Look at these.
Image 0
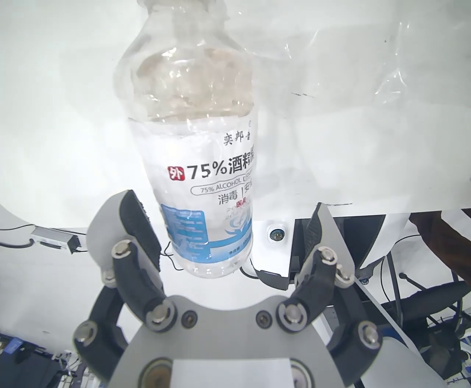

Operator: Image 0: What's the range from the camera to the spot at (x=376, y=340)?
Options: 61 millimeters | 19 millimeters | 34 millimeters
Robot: 61 millimeters
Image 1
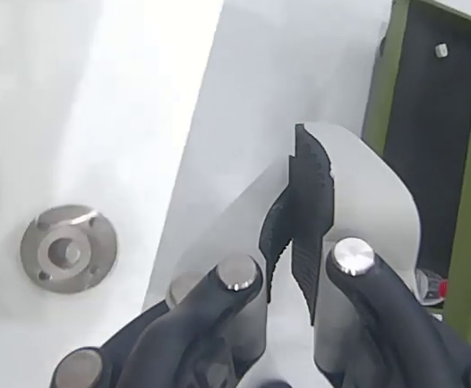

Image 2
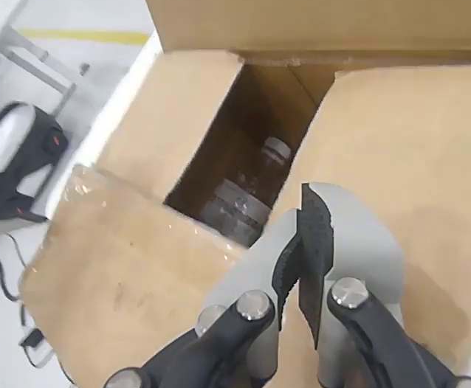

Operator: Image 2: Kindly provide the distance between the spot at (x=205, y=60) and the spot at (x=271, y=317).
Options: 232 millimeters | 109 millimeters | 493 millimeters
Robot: 232 millimeters
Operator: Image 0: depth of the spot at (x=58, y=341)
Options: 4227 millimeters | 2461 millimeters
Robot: 2461 millimeters
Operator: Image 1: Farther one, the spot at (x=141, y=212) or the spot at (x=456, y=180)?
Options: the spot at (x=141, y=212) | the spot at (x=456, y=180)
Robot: the spot at (x=456, y=180)
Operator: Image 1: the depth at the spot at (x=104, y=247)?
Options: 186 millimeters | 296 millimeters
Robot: 296 millimeters
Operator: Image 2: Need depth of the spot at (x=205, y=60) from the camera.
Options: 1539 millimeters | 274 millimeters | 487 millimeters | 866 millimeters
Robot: 274 millimeters
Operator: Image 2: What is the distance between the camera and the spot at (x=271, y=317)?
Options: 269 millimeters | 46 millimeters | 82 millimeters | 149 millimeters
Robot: 82 millimeters
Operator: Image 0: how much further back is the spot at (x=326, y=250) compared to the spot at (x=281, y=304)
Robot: 26 millimeters
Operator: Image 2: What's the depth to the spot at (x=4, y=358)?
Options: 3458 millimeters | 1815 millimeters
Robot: 1815 millimeters
